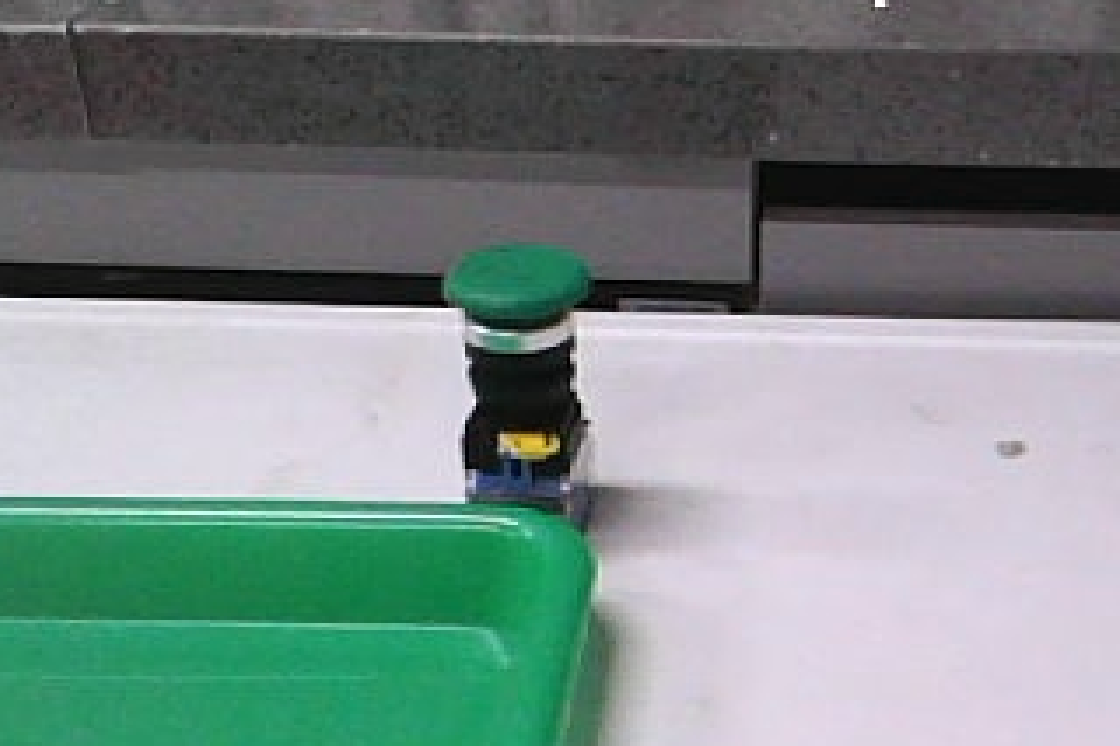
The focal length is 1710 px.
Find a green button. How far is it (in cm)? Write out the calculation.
Location: (505, 285)
Endpoints: (446, 285), (589, 285)
Size in the image = 589 − 446 = 143 px
Physical size ≈ 3.6 cm
Distance from the camera = focal length × physical size ÷ size in the image = 1710 × 3.6 ÷ 143 = 43.0 cm
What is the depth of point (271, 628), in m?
0.438
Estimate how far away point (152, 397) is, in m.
0.553
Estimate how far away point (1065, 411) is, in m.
0.538
